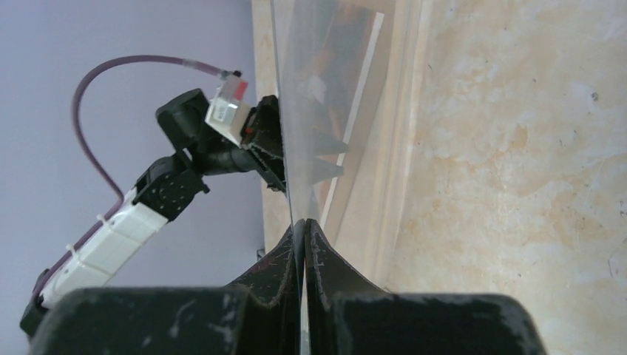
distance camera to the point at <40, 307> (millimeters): 392
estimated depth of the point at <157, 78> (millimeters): 789
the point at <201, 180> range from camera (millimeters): 430
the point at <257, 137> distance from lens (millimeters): 360
